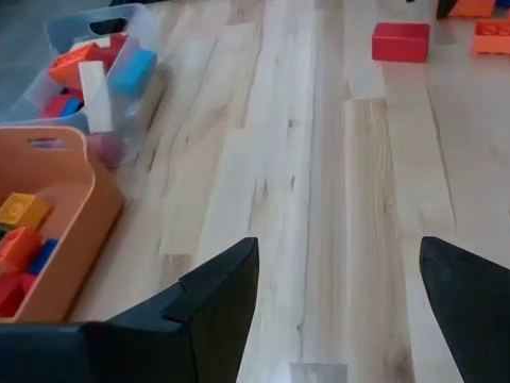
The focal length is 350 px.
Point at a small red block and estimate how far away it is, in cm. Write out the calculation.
Pixel: (400, 38)
Edge pixels: (372, 41), (428, 43)
Size in pixels = sqrt((428 - 372)**2 + (43 - 41)**2) = 56 px
Real size ~ 6.2 cm
Depth = focal length * real size / size in pixels = 350 * 6.2 / 56 = 38.8 cm
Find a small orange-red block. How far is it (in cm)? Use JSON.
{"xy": [19, 246], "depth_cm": 28.4}
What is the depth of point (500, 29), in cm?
36.3
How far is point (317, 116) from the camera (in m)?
0.37
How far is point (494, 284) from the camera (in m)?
0.07
